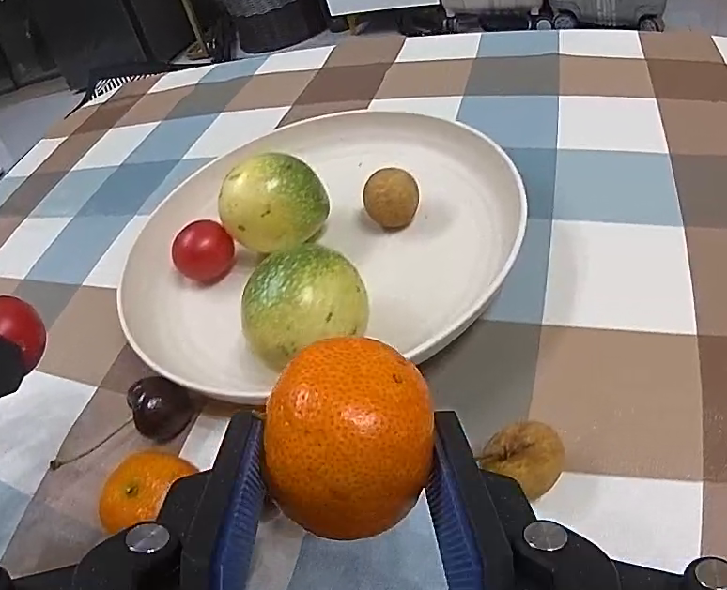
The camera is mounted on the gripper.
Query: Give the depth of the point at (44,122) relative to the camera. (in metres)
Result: About 2.014 m.
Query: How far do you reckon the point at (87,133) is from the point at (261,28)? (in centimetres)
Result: About 141.2 cm.
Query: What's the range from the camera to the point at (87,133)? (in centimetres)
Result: About 50.1 cm.
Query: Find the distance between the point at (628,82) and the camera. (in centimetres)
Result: About 34.2 cm.
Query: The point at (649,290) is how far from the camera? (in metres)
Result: About 0.224 m.
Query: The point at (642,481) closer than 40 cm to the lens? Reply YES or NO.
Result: YES.
